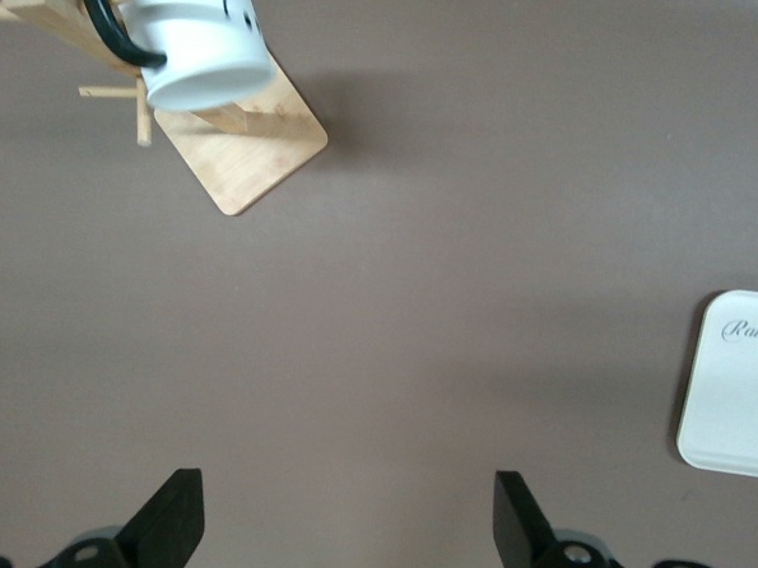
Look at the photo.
Are my fingertips within 40 cm of the cup at pixel x=199, y=51? yes
State the lateral offset of the handle at pixel x=111, y=31 with respect to the gripper tips. 15.0 cm to the left
vertical offset, wrist-cam image, gripper line to the handle at pixel x=111, y=31 21.7 cm up
What forward distance along the gripper's axis separates the fingertips from the handle at pixel x=111, y=31? roughly 14.7 cm
